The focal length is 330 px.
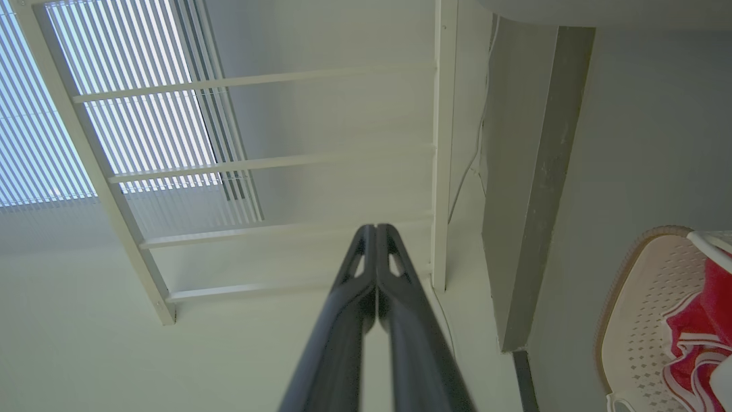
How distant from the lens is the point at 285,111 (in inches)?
39.39

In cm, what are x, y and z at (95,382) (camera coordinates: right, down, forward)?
(-84.5, 55.2, 98.7)

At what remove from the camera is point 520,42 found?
717 millimetres

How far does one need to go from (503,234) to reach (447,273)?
0.232 m

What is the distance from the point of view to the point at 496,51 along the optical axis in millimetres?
840

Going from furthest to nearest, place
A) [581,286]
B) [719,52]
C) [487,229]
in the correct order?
[487,229], [581,286], [719,52]

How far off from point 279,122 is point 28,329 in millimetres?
1100

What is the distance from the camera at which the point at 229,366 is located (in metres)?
0.996

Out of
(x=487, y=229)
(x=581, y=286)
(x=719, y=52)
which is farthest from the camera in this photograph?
(x=487, y=229)

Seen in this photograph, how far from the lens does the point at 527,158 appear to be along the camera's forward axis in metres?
0.748

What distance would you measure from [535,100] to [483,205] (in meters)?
0.480

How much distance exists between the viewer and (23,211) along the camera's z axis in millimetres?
1128

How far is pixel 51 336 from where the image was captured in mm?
1039

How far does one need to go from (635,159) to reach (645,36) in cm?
18.9

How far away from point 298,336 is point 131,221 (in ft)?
1.909

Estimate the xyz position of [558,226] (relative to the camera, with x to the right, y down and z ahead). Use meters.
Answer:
(0.452, 0.049, 0.770)

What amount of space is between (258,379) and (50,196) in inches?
38.68

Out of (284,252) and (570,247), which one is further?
(284,252)

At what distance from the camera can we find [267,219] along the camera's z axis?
1116 millimetres

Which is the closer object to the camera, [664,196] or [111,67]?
[664,196]

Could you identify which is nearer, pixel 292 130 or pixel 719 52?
pixel 719 52

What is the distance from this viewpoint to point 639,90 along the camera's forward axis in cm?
50.7

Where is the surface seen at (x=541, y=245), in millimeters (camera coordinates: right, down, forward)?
(436, 98, 812)
